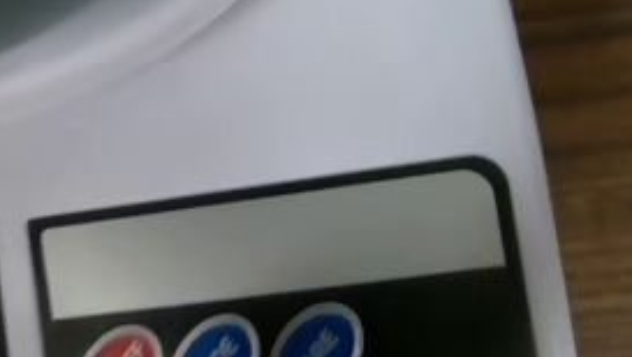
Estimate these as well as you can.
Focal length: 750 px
Query: The spot at pixel [54, 172] is how far from the spot at pixel [19, 348], in inches? Return JSON.
Result: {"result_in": 1}
Query: What's the as-the-crow-flies distance from the spot at pixel [163, 52] to the spot at pixel [362, 316], in inches? Return JSON.
Result: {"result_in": 2}
Query: The spot at pixel [54, 172]: less than 9 inches from camera? Return JSON.
Result: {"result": true}
Query: Next, the distance between the spot at pixel [91, 263] and the spot at pixel [267, 265]. Answer in inches. Return JSON.
Result: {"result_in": 1}
Query: In this image, is the spot at pixel [140, 341] over 3 inches away from the camera? Return JSON.
Result: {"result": true}
Query: From where this photo was taken, how far away is the spot at pixel [267, 265], in inches? Return JSON.
Result: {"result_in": 4}
Query: Please tell me the depth of the spot at pixel [19, 348] as seen from the camera. Answer in inches. Return JSON.
Result: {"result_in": 4}
